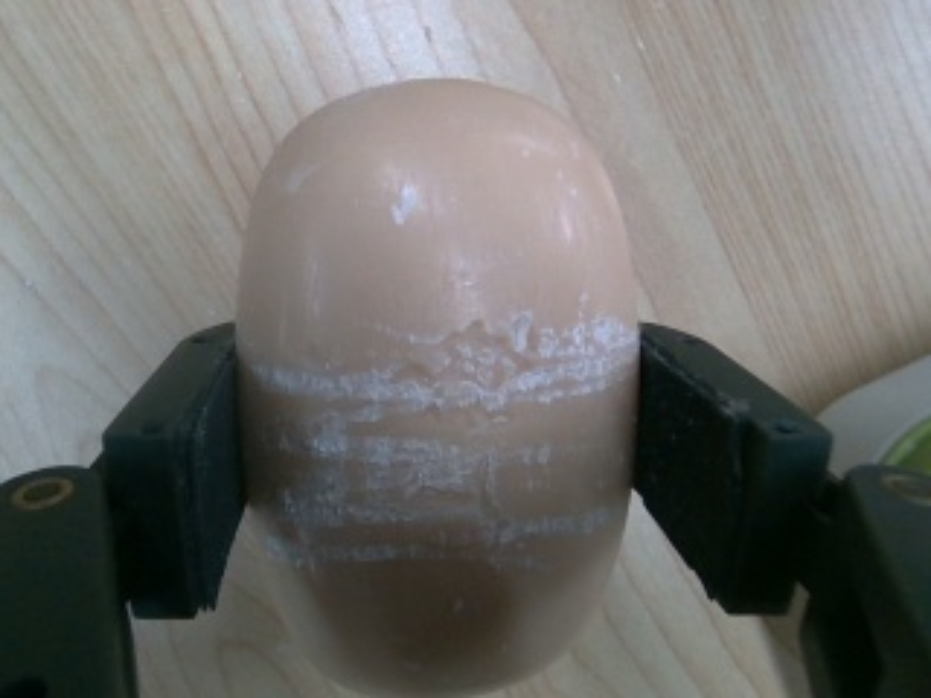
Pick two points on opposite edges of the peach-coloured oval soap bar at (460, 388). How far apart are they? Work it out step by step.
Real span ≈ 5.2 cm
Opposite edges: (240, 388), (632, 388)
Span in pixels = 632 - 240 = 392 px
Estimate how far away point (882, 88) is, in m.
0.13
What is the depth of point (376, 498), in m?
0.08
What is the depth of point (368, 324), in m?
0.07
